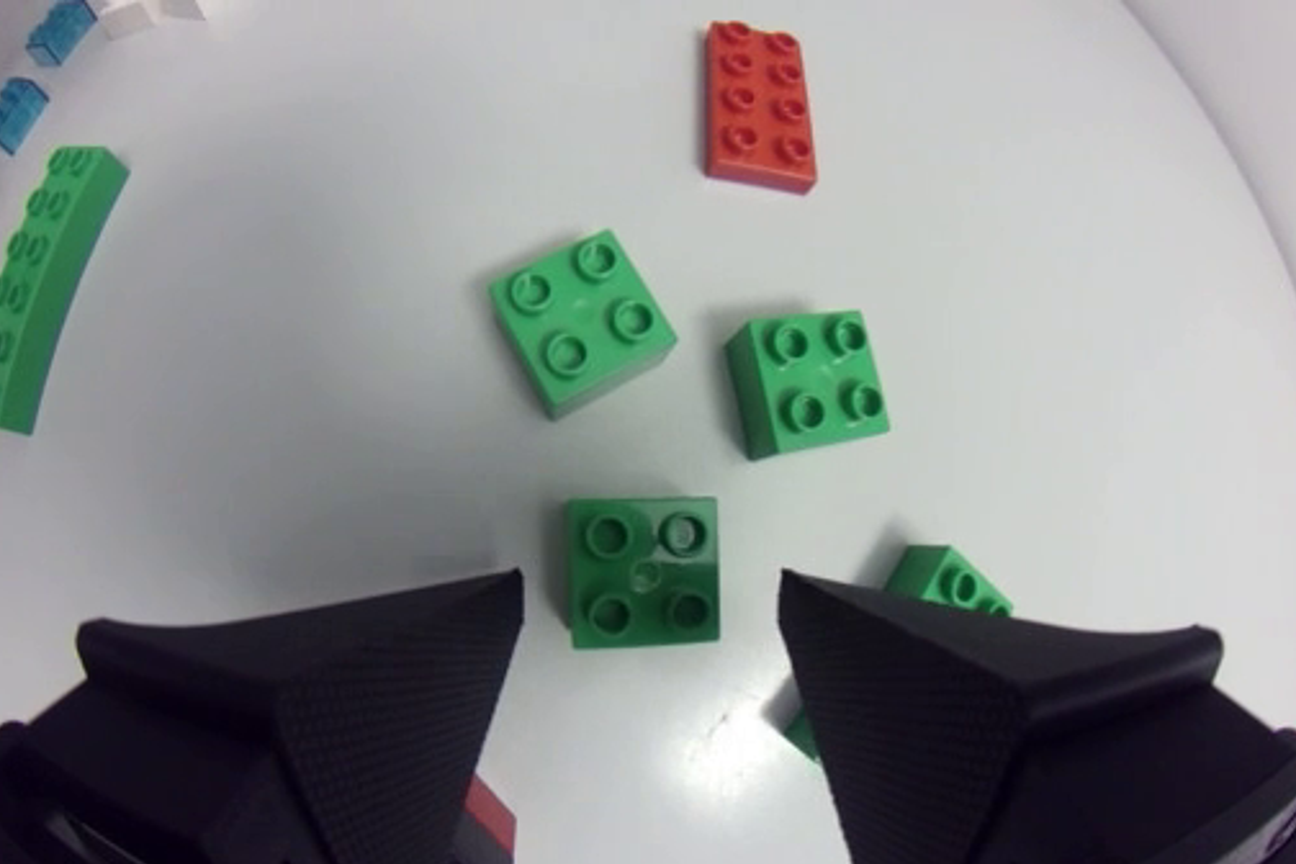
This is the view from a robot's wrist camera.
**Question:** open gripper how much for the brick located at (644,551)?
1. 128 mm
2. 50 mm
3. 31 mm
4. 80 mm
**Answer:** 3.

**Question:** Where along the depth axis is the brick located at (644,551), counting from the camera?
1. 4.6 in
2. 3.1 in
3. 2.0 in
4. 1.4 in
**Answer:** 1.

